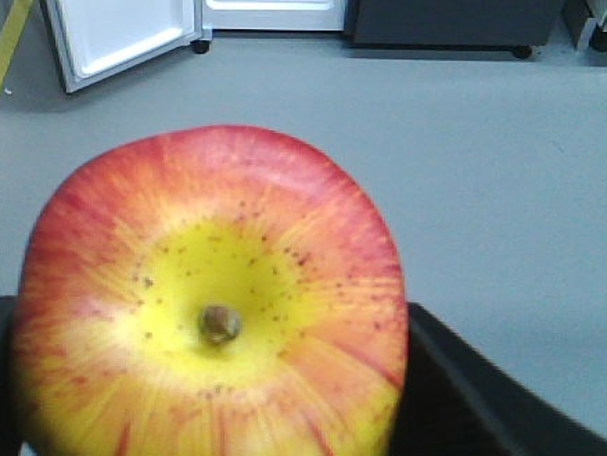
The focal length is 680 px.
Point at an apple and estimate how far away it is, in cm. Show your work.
Location: (208, 362)
Edge pixels: (15, 331), (407, 324)
Span in pixels = √((407 - 15)² + (331 - 324)²) = 392 px
True span ≈ 5.9 cm
Distance from the camera = focal length × true span / span in pixels = 680 × 5.9 / 392 = 10.2 cm
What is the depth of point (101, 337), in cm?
9.6
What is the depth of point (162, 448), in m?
0.095
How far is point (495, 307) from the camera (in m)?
1.270
